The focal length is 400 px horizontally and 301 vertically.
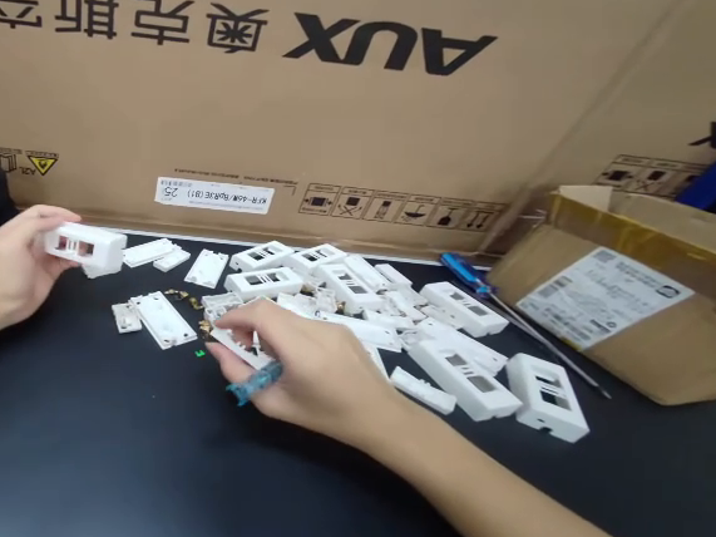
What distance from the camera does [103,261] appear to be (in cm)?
27.2

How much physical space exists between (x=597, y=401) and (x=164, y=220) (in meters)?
0.479

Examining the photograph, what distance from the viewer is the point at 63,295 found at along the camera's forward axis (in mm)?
324

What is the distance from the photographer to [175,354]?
0.330m

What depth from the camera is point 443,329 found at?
49.8cm

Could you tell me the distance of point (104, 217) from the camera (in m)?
0.438

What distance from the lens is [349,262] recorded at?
54.6 cm

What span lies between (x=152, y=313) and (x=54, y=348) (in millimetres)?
92

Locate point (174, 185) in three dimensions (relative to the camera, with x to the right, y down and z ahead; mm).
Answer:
(-204, -125, 429)

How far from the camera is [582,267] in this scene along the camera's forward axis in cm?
53.8

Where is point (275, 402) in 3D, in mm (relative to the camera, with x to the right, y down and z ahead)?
(-52, 109, 273)

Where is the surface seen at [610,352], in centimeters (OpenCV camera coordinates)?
(21.7, 9.5, 54.5)

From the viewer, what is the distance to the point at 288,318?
26.2 centimetres

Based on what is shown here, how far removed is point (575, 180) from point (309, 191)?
0.308m

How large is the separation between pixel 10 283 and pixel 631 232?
1.763 ft

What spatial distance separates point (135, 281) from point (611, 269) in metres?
0.464

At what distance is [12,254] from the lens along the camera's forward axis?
22.7cm

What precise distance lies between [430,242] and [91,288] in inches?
17.80
